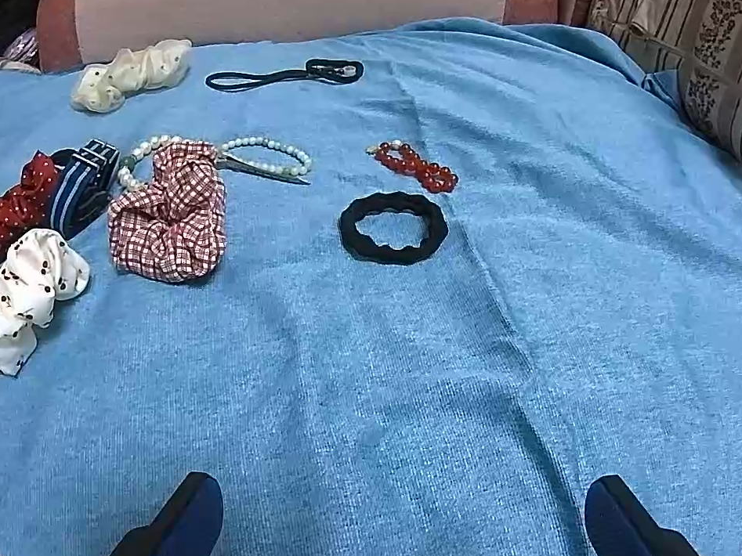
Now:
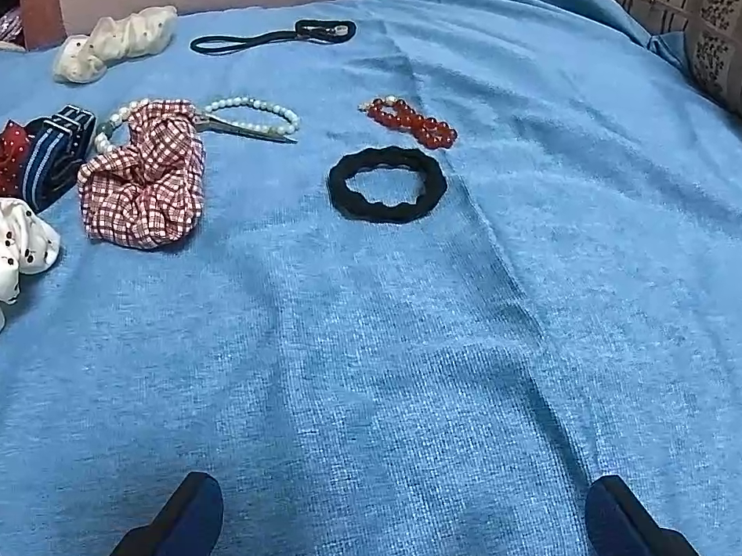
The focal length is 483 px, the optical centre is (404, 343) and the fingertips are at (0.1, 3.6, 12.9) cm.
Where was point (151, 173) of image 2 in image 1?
[177, 212]
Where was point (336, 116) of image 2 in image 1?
[345, 158]
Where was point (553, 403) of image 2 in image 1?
[539, 429]
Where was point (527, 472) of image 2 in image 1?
[516, 489]
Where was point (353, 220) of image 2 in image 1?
[362, 261]
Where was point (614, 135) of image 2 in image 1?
[605, 179]
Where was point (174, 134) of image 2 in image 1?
[199, 177]
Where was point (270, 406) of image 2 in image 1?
[290, 429]
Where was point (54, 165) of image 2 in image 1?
[81, 196]
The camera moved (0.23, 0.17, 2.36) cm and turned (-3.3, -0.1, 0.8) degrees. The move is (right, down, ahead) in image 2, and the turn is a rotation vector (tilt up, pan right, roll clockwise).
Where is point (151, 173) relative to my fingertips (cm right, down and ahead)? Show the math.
In image 1: (177, 212)
Lens distortion: too large to triangulate
Depth ≈ 20.3 cm
Right of the camera ≈ -12.4 cm
Down from the camera ≈ -8.3 cm
Offset = (right, down, depth) − fingertips = (-12.4, -8.3, 20.3) − (0.1, 3.6, 12.9) = (-12.5, -11.9, 7.4) cm
Would closing now pinch that exact spot? no
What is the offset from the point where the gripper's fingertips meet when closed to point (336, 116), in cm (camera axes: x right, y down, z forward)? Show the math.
In image 1: (345, 158)
Lens distortion: too large to triangulate
Depth ≈ 29.5 cm
Right of the camera ≈ -4.5 cm
Down from the camera ≈ -15.2 cm
Offset = (right, down, depth) − fingertips = (-4.5, -15.2, 29.5) − (0.1, 3.6, 12.9) = (-4.6, -18.8, 16.6) cm
Would closing now pinch that exact spot? no
